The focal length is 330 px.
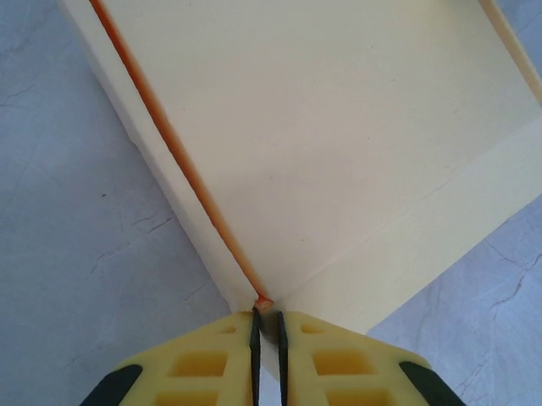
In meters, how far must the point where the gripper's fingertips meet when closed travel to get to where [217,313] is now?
0.033

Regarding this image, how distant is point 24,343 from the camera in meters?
0.101

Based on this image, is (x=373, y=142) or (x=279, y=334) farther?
(x=373, y=142)

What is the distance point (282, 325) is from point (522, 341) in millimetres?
149

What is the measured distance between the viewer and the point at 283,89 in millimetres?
95

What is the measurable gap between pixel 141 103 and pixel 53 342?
0.080m

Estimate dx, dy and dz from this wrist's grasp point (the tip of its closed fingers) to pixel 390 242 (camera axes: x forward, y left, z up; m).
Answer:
(0.008, -0.037, 0.024)

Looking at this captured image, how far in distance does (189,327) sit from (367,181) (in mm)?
78

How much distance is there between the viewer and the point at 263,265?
8.5cm

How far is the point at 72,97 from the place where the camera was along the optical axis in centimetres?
11.9

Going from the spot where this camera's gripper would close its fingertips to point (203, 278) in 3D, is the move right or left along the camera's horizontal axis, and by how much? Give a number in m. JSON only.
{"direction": "left", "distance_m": 0.024}

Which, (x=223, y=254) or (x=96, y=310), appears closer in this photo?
(x=223, y=254)

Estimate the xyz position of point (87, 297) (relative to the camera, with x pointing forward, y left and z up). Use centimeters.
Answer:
(10.9, 5.9, -3.1)

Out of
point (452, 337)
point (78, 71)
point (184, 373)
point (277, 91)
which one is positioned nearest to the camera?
point (184, 373)

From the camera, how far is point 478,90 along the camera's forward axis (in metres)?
0.122

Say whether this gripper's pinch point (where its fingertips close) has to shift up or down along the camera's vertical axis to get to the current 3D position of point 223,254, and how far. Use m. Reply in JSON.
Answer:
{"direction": "up", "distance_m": 0.022}

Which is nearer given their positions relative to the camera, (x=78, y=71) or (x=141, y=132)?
(x=141, y=132)

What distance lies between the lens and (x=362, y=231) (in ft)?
0.315

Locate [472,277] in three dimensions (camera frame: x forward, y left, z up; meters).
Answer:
(0.158, -0.099, -0.035)

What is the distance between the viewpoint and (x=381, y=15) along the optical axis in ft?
0.370

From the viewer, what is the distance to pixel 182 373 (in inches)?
2.71

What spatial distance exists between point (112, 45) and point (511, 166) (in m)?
0.142

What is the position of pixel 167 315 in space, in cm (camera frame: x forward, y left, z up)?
(11.5, 3.4, -3.9)

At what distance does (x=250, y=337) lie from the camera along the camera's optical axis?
0.243 ft

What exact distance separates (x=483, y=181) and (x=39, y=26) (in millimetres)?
170

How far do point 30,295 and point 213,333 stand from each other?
0.226ft

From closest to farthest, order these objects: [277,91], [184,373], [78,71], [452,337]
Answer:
[184,373] < [277,91] < [78,71] < [452,337]
